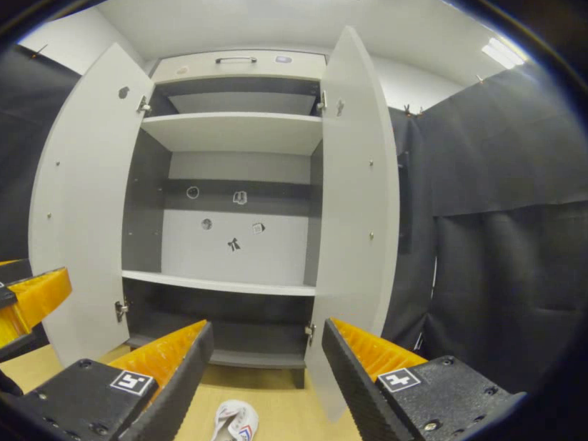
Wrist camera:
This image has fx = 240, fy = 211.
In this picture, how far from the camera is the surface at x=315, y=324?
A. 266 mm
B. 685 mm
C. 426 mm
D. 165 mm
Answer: C.
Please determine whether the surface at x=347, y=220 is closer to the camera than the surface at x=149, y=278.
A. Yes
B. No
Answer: A.
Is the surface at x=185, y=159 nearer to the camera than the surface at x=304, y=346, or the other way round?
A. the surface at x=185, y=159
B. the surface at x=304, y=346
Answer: B.
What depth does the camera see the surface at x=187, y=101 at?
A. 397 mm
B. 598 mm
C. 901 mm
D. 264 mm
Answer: B.
